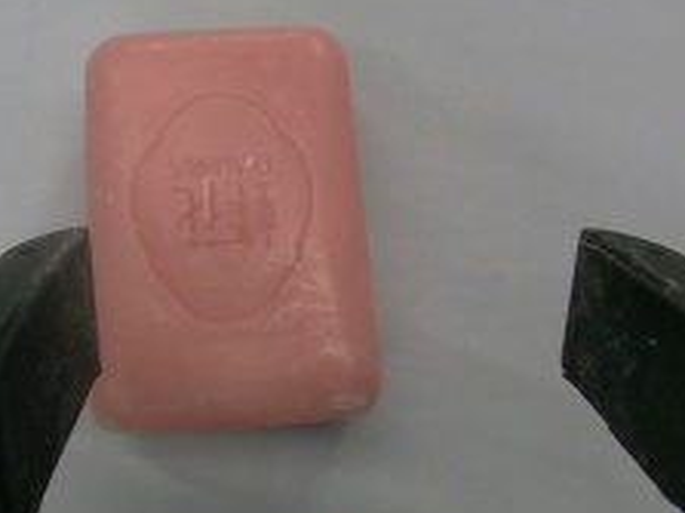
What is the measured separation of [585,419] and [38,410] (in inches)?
4.39

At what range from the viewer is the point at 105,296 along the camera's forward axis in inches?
4.48

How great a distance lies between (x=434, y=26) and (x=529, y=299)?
6.8 cm

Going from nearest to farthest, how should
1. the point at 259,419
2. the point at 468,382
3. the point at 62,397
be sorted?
the point at 62,397 → the point at 259,419 → the point at 468,382

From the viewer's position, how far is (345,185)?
0.123m

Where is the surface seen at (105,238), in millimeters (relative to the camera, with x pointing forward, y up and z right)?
(116, 3, -42)

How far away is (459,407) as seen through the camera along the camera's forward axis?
14.3 cm

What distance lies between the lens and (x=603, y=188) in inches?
6.15

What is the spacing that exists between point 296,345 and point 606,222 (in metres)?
0.081

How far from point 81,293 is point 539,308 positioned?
3.88 inches

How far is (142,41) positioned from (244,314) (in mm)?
56

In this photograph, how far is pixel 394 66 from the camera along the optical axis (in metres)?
0.158

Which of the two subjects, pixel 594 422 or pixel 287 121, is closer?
pixel 287 121

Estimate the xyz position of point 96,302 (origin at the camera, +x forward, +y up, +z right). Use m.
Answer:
(0.114, -0.008, -0.043)

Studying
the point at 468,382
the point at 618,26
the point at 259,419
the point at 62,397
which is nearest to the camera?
the point at 62,397

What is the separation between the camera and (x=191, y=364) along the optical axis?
11.3 centimetres

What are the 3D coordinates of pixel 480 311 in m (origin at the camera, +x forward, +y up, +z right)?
(0.147, -0.012, 0.029)

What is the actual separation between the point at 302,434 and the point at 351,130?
6.2 centimetres

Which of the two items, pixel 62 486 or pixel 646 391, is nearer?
pixel 646 391

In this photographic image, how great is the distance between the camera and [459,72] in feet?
0.523

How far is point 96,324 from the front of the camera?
0.370 ft

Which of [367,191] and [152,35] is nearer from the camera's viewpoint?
[152,35]

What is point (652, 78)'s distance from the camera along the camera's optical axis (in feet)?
0.536
